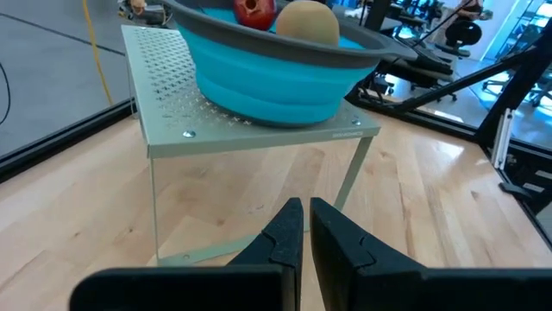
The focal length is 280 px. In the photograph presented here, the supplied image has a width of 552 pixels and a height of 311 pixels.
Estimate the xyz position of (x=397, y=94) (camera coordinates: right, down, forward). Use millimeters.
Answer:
(409, -218, 956)

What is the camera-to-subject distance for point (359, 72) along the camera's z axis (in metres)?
0.21

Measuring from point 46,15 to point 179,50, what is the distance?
454.8 centimetres

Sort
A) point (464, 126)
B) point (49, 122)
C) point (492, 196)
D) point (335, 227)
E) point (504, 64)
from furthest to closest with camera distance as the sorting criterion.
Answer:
point (49, 122), point (464, 126), point (504, 64), point (492, 196), point (335, 227)

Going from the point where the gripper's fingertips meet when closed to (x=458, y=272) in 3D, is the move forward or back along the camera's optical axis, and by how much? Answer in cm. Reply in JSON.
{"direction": "back", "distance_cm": 7.5}

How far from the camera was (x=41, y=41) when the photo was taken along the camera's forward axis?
287.4 centimetres

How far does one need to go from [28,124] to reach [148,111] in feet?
6.98

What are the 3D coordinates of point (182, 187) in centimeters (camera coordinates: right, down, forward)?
(-12.9, 4.0, 37.6)

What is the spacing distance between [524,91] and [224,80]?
73.8cm

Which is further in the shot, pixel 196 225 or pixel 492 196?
pixel 492 196

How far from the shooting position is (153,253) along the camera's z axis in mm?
289

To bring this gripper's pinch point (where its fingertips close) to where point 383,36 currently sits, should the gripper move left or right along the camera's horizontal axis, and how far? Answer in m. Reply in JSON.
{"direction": "right", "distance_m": 0.095}

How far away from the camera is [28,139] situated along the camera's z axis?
5.354 feet

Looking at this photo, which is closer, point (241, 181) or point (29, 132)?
point (241, 181)

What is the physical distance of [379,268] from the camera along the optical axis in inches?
2.23

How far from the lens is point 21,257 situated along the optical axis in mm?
258

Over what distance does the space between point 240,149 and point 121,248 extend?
6.89 inches

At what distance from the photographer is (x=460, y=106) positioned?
3.85 metres

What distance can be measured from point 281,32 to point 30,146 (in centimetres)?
36.0

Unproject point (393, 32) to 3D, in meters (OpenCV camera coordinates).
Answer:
(0.551, -0.599, 1.322)

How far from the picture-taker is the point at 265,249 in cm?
6.6

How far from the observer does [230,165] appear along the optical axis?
436 mm

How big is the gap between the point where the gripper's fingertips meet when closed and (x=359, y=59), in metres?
0.13

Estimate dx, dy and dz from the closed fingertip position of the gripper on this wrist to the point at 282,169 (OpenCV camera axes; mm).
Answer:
(-3, 0, 346)

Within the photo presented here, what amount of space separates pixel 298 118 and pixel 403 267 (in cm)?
18.6

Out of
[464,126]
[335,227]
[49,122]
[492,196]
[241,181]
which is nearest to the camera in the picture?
[335,227]

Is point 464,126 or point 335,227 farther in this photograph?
point 464,126
